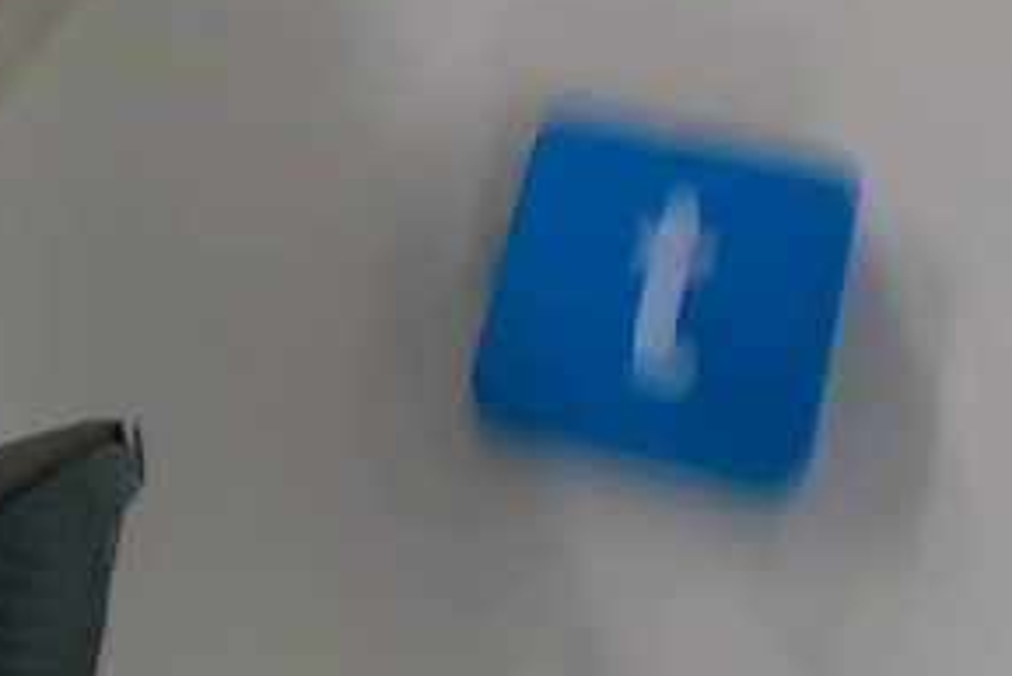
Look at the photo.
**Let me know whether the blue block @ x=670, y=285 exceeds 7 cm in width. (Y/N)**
N

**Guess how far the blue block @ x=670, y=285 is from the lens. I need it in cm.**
It's roughly 13.8 cm from the lens.

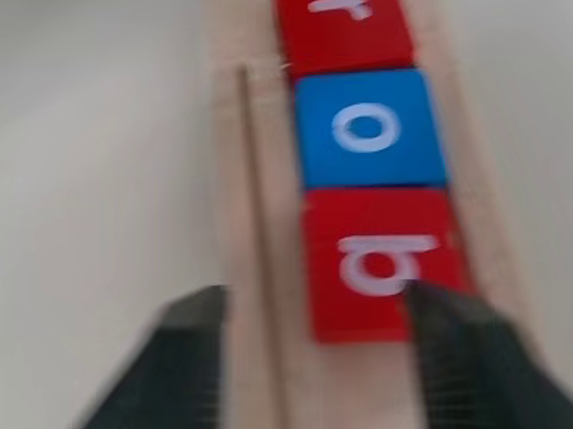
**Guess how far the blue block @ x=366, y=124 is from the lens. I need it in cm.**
It's roughly 13.8 cm from the lens.

